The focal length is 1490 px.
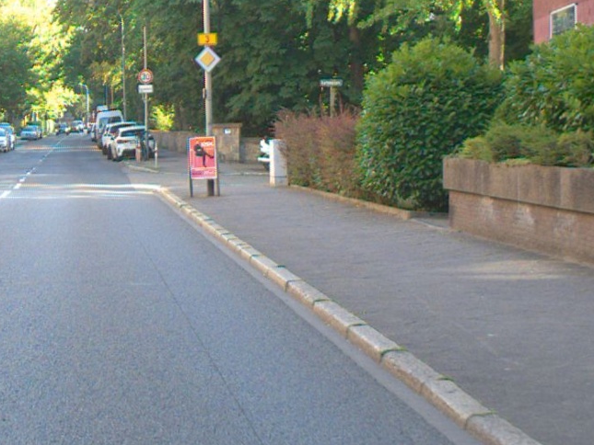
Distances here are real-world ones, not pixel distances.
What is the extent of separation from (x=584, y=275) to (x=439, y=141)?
8977 millimetres

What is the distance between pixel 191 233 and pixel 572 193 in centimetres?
792

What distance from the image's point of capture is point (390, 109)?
23272 millimetres

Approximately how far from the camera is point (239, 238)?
2039cm

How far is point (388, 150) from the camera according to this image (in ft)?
76.6

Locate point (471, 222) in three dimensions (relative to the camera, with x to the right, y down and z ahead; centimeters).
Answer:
(224, 0, 1971)

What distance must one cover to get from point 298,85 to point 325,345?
47.3 m

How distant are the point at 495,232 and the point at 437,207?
5.18 metres

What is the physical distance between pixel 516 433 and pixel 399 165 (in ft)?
51.4

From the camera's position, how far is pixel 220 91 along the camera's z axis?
66.2m

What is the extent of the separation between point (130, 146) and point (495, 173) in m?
47.3

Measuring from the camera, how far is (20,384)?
894 cm

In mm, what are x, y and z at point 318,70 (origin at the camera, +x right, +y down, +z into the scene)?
(889, -6091, 62810)

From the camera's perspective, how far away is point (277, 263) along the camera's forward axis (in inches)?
653

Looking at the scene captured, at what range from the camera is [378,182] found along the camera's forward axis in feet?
78.7

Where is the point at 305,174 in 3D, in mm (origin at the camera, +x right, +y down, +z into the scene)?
(173, -1008, 32816)

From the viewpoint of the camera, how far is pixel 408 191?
23.5 metres

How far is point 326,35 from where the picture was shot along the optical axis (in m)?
56.7

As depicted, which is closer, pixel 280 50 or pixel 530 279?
pixel 530 279
